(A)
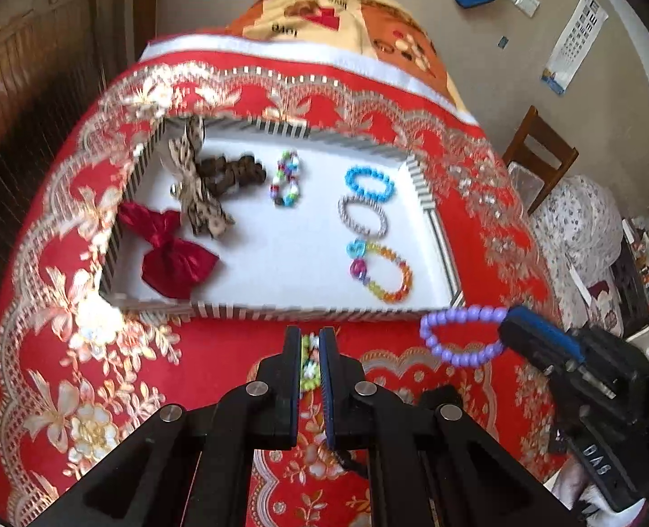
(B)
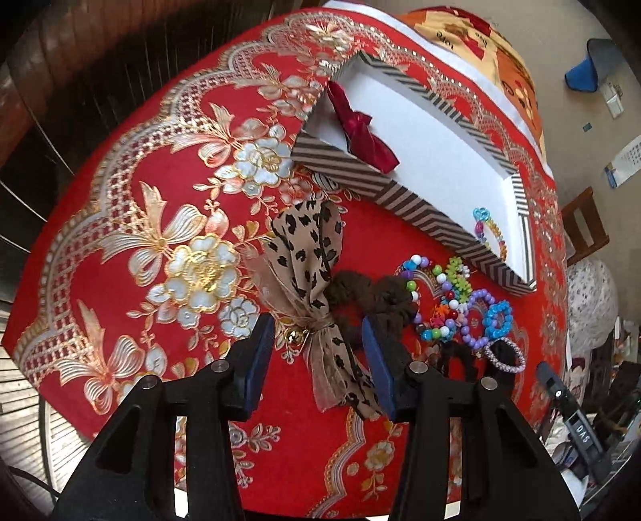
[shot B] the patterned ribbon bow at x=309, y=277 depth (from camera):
15 centimeters
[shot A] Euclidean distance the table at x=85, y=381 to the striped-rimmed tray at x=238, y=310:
15 centimeters
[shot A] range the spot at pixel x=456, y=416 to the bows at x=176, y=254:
22 centimeters
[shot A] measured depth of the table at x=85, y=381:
15 centimeters
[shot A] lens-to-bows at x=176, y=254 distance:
21 centimeters
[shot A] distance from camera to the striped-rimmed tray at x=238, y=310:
19 centimeters
